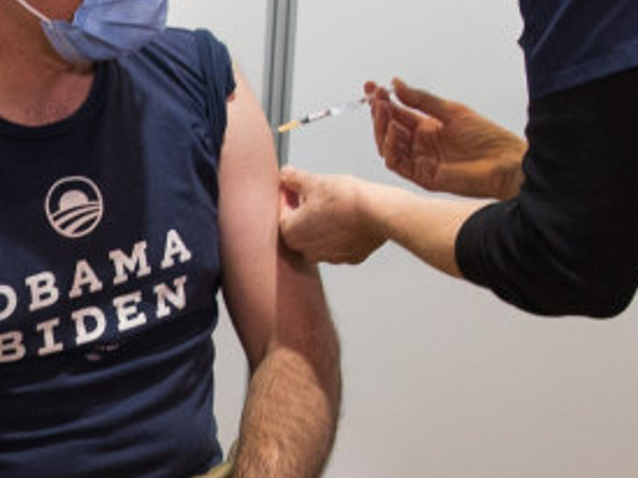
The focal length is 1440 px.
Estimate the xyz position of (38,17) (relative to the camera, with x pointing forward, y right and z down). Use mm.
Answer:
(1493, -293, -232)

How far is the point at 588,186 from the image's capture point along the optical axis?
1148mm

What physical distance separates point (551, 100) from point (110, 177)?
0.58 m

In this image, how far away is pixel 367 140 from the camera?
2297 millimetres

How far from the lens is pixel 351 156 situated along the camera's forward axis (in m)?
2.30

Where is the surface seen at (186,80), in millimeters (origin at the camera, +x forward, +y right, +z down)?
(1665, -154, -184)

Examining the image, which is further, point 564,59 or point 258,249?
point 258,249

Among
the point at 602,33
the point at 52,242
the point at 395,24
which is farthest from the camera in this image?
the point at 395,24

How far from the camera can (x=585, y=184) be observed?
1148 mm

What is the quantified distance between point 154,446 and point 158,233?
0.24 meters

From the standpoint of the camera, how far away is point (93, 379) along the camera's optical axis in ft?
5.08

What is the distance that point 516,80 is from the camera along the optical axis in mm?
2393

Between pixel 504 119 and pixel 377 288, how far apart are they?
35 centimetres

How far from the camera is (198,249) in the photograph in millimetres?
1615

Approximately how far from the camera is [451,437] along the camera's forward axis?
254 cm

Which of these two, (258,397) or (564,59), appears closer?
(564,59)

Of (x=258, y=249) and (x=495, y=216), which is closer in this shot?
(x=495, y=216)

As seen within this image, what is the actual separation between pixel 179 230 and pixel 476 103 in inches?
35.3

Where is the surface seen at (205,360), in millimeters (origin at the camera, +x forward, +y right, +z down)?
(1680, -133, 143)

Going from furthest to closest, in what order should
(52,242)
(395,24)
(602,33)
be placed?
(395,24) > (52,242) > (602,33)

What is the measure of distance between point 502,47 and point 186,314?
3.10ft

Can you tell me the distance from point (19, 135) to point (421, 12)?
3.08 feet

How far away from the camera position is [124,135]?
158cm
